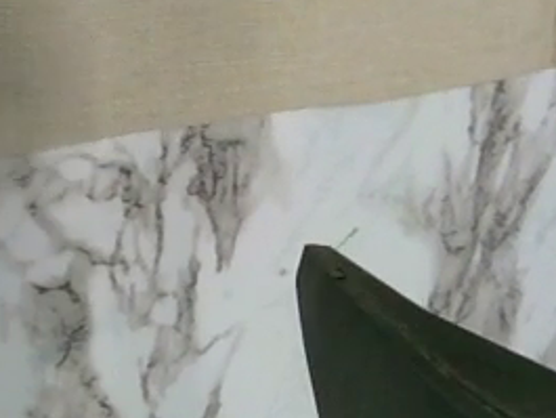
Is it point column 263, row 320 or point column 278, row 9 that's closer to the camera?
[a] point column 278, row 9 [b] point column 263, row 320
a
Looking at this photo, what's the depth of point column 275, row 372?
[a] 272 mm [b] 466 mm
a
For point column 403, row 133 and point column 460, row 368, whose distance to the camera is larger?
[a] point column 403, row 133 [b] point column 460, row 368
a
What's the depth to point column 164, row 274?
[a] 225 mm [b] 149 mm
a
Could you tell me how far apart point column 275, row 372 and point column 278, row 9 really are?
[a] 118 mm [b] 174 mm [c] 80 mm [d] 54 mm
a
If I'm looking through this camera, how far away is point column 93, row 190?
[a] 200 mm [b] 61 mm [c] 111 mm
a
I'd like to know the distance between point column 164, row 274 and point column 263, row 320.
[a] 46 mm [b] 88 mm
a
